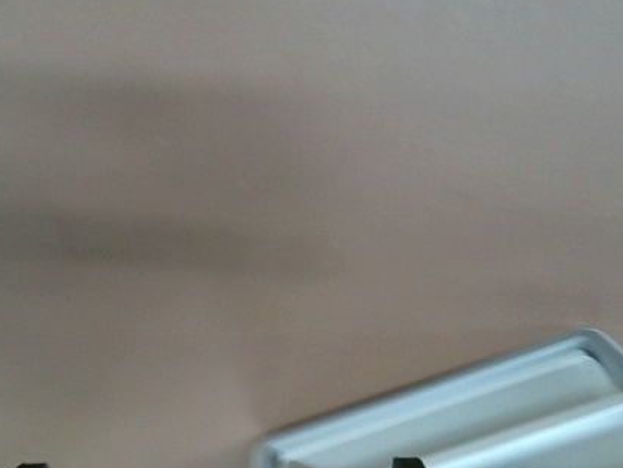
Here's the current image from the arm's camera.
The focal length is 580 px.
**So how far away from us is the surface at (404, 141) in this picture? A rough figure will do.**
0.40 meters

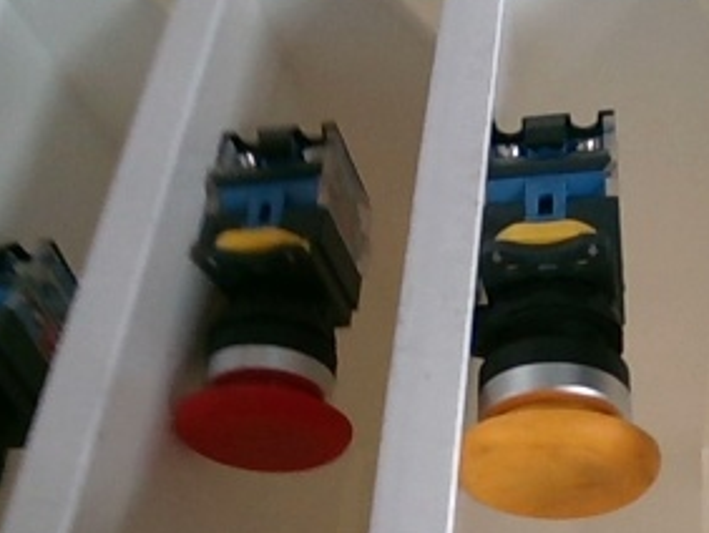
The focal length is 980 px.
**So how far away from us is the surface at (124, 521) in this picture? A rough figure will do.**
0.18 meters

